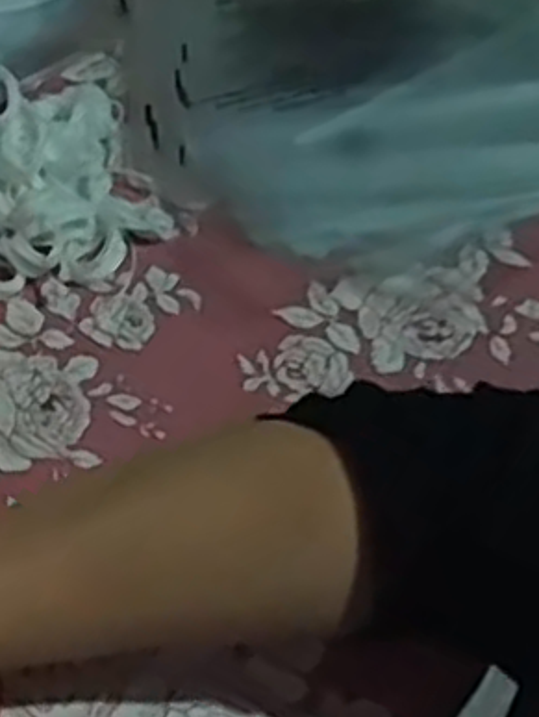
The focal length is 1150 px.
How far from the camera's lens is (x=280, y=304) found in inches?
20.32

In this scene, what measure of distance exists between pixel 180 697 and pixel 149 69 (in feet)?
1.066

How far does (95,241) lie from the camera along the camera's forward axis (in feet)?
1.715

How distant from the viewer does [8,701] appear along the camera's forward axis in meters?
0.414

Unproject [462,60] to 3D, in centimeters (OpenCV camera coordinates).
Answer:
(9.5, -15.0, 58.3)

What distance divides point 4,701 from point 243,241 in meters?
0.232

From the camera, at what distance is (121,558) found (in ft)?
1.181

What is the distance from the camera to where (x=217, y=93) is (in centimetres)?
57.7

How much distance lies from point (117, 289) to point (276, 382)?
3.39 inches

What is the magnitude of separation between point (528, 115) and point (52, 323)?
0.824 feet

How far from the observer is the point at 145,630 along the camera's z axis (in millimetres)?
363

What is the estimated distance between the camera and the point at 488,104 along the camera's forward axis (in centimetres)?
57.1

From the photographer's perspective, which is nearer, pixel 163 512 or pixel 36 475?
pixel 163 512

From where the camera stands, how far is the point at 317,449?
360mm

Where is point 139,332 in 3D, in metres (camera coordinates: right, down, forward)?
(-0.058, -0.012, 0.505)

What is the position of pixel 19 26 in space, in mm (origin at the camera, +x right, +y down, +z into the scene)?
(-135, -180, 603)

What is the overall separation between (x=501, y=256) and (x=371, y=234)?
58 millimetres

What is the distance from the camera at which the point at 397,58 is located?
59.2 cm

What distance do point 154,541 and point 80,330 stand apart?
16.8 centimetres
